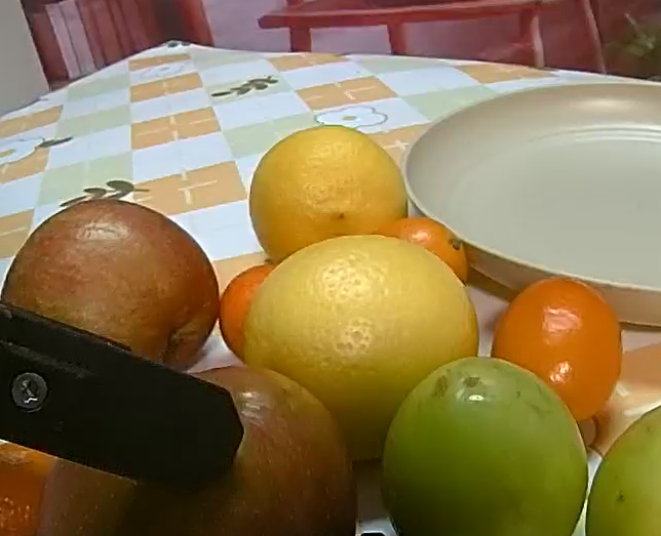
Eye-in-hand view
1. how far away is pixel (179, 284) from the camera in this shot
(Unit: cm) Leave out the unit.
21.6
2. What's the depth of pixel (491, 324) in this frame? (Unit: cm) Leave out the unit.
24.6
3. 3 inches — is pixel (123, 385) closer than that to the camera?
no
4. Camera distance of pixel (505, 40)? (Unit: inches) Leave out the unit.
38.5
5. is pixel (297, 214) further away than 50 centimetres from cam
no
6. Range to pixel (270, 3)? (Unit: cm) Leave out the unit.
90.8
